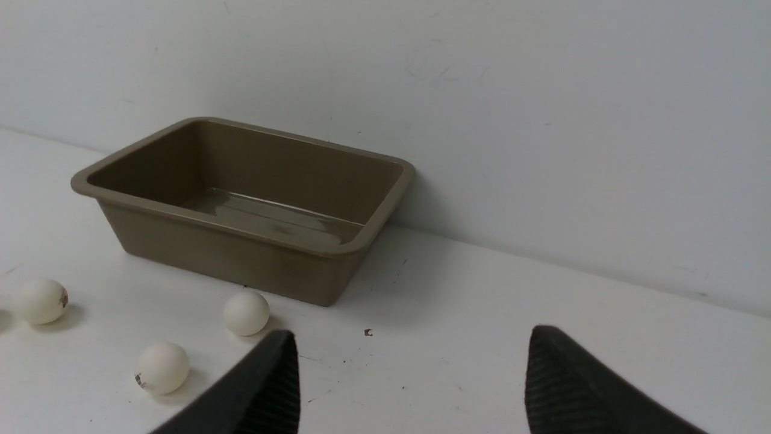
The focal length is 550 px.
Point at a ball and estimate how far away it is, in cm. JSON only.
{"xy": [247, 309], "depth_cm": 49.7}
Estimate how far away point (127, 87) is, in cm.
74.1
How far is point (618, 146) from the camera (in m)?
0.59
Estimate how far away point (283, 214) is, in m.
0.70
